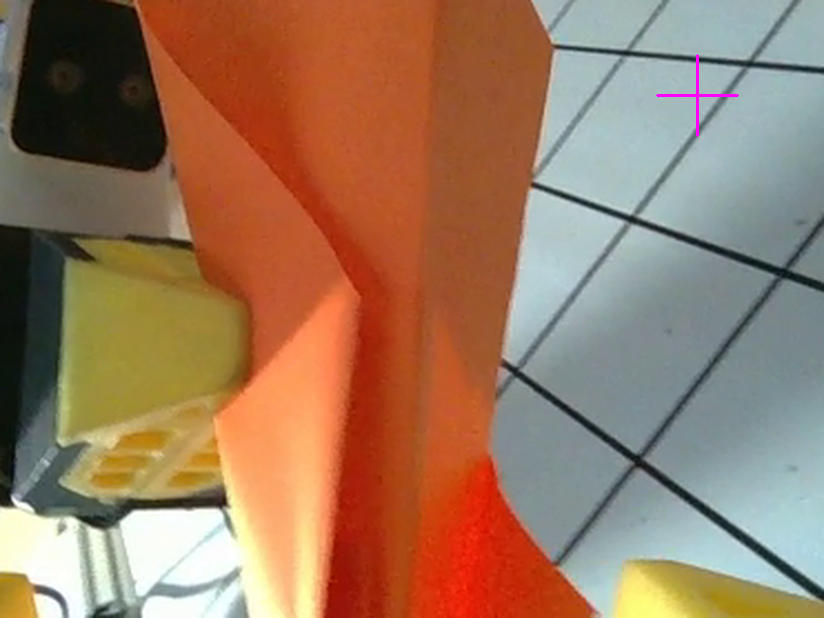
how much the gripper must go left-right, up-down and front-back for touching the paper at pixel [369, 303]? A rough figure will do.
right by 8 mm, up by 14 mm, forward by 45 mm
